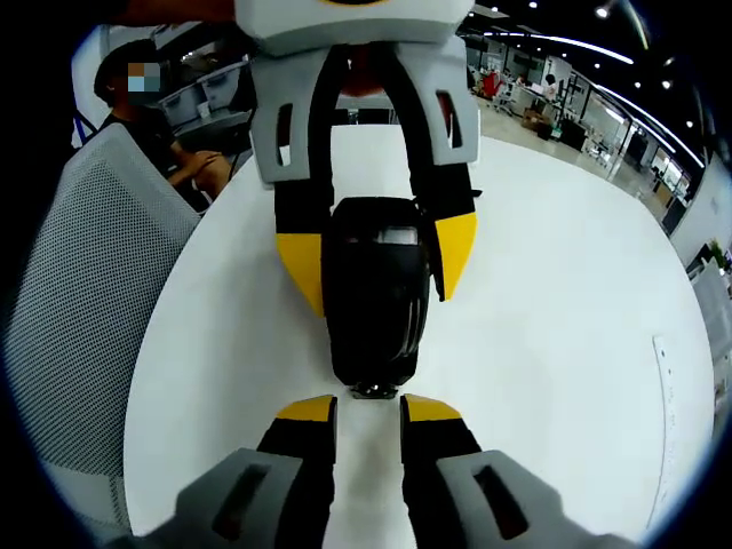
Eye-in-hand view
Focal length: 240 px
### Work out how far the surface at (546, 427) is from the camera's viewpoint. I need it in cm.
11.0 centimeters

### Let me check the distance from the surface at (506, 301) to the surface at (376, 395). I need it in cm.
12.4 centimeters

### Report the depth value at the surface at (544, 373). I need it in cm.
13.3 centimeters

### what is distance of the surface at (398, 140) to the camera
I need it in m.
0.338 meters

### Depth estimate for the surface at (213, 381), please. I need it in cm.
13.1 centimeters

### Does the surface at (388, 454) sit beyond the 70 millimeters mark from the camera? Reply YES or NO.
YES

